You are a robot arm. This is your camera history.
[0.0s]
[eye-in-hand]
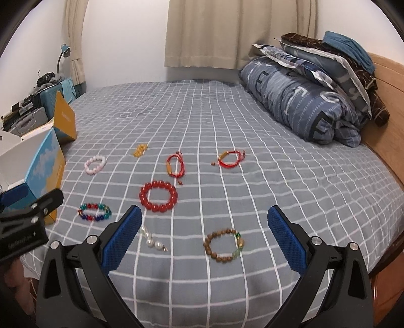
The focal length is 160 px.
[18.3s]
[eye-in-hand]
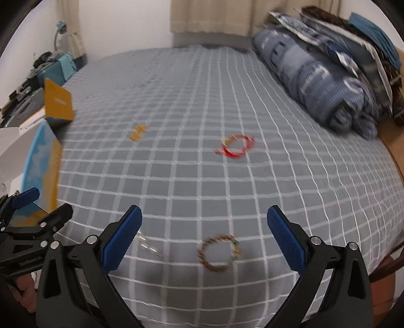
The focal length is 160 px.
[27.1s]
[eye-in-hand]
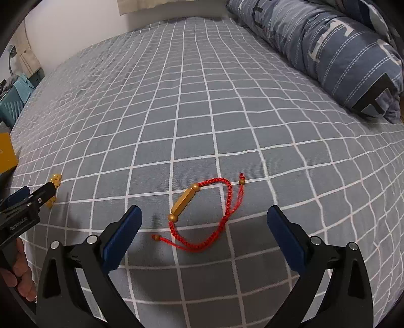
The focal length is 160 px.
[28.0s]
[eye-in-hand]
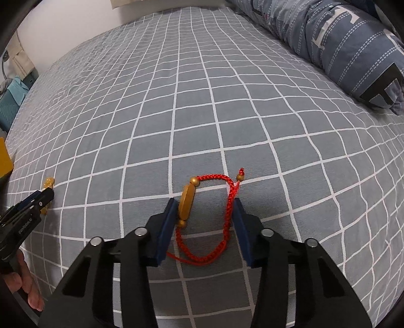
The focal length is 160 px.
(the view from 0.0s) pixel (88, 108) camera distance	78.2 centimeters
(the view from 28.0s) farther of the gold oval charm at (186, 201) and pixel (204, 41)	Pixel (204, 41)
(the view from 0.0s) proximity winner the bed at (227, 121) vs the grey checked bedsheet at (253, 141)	The grey checked bedsheet
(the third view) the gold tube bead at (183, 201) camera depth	13.8 centimeters
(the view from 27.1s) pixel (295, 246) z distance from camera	6.5 centimeters
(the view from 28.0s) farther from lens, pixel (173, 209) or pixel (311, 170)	Pixel (311, 170)
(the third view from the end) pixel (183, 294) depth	15.5 centimeters
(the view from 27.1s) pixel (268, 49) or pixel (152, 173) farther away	Pixel (268, 49)
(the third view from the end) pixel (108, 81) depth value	63.5 centimeters
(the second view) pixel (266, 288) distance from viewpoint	15.9 centimeters
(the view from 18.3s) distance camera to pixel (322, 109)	38.8 centimeters
